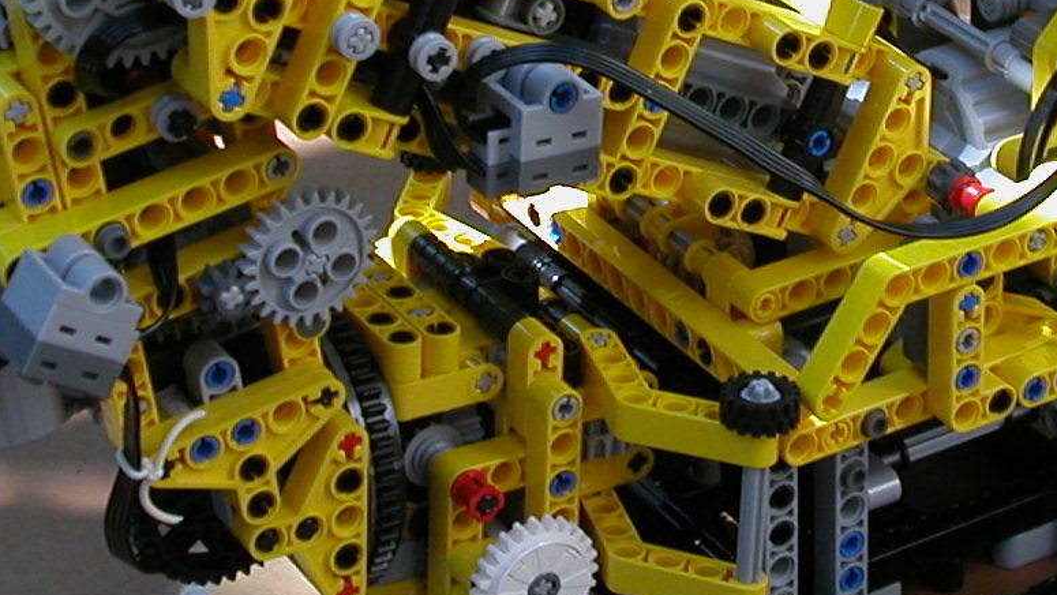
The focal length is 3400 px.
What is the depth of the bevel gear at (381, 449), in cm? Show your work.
Edge pixels: (340, 318), (388, 571)
True size ≈ 4.9 cm
Apparent size = √((388 - 340)² + (571 - 318)²) = 258 px
Depth = focal length × true size / apparent size = 3400 × 4.9 / 258 = 64.6 cm
